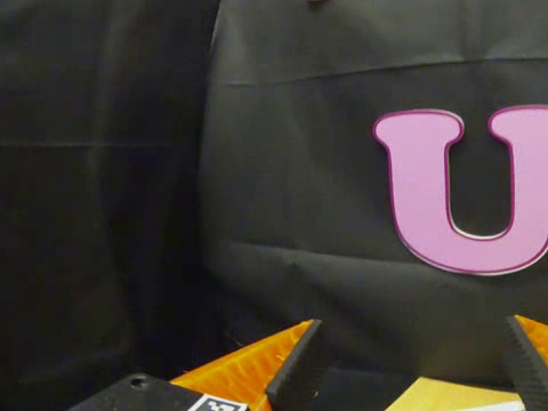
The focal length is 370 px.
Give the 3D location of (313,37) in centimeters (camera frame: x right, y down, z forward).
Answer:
(5.1, -33.5, 57.8)

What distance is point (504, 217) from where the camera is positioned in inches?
16.58

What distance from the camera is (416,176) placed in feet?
1.622

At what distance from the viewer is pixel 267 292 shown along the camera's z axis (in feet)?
2.524

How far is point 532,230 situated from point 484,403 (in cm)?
42.9

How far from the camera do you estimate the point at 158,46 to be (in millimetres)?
613

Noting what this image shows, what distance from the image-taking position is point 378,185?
1.776 ft

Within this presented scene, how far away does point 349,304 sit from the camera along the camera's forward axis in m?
0.645

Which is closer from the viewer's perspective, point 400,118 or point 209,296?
point 400,118

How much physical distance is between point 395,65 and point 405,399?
732 mm

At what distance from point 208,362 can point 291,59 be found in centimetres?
76.0

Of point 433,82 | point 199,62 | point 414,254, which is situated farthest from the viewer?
point 199,62

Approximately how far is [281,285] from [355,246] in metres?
0.218

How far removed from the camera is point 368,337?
0.655 metres

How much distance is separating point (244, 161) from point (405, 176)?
33.5 cm

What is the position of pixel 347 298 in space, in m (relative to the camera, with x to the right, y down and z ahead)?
(0.124, 0.197, 0.643)

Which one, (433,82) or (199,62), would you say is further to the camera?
(199,62)

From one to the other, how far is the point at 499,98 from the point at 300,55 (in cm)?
36.4

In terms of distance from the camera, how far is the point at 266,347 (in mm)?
141

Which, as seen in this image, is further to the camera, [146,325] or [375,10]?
[146,325]

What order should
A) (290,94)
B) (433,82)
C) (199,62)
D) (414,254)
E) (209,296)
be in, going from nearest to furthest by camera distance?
1. (433,82)
2. (414,254)
3. (290,94)
4. (199,62)
5. (209,296)

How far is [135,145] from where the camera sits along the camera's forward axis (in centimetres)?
61.1

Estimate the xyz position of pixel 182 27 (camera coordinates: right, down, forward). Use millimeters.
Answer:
(-223, -384, 652)
